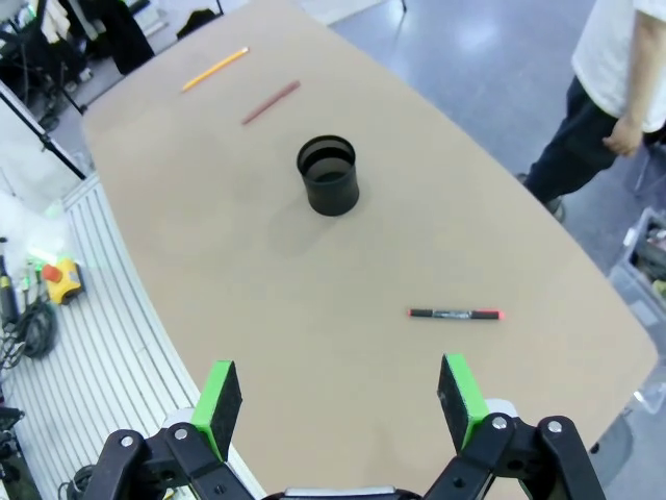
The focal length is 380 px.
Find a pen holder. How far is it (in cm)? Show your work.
Location: (327, 158)
Opposite edges: (324, 135), (331, 215)
Size in pixels = √((331 − 324)² + (215 − 135)²) = 80 px
True size ≈ 12.0 cm
Depth = focal length × true size / size in pixels = 380 × 12.0 / 80 = 57.0 cm
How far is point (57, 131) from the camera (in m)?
2.11
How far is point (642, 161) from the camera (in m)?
1.54
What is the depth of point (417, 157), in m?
0.60
